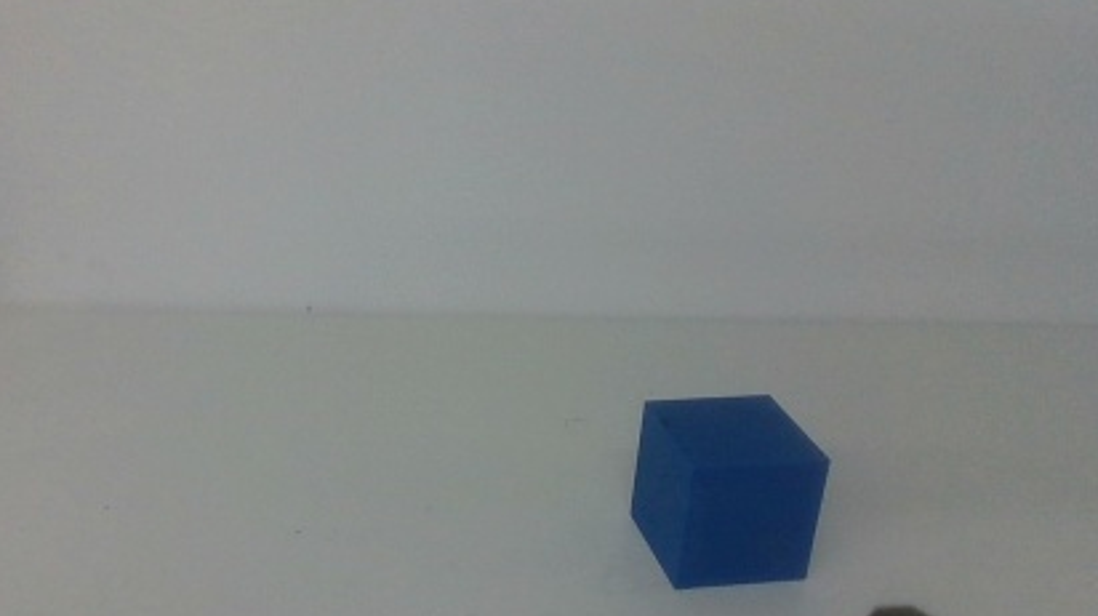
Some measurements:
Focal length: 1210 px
From the look of it, the blue cube is 422 mm from the camera.
From the image, the width of the blue cube is estimated at 74 mm.
